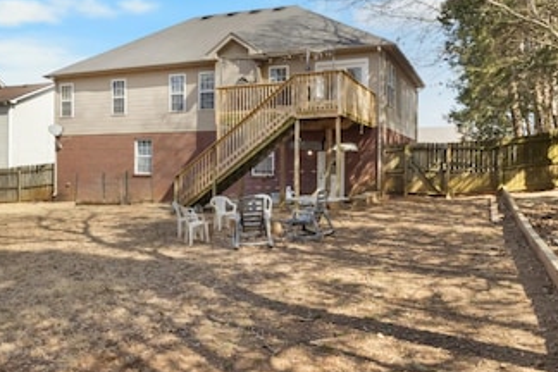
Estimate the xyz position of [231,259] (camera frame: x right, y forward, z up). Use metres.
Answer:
(-0.78, 8.92, -1.18)

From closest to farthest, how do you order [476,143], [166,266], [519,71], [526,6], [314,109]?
[166,266] → [526,6] → [314,109] → [519,71] → [476,143]

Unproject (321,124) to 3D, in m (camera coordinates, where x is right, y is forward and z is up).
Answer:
(1.20, 16.84, 1.81)

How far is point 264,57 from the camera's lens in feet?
63.9

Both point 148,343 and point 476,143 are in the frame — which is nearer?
point 148,343

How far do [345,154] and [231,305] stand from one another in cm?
1411

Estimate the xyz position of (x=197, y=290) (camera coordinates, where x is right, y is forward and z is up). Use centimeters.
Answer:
(-105, 696, -131)

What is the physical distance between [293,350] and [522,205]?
1299 centimetres

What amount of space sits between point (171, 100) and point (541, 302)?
17.1 meters

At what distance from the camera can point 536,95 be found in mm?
26541

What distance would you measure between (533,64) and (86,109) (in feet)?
52.5

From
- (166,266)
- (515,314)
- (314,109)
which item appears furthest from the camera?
(314,109)

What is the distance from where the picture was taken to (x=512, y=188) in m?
21.8

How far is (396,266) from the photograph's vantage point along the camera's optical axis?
8099 mm

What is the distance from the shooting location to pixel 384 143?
21.0 m

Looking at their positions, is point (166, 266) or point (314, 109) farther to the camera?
point (314, 109)

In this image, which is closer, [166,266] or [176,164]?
[166,266]

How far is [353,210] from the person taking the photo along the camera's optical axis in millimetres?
15750

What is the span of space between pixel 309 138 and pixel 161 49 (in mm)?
7551

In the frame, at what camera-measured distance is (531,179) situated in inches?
866

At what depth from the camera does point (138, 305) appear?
20.6 ft

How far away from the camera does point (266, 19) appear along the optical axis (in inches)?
894

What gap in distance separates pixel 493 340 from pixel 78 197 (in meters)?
20.1
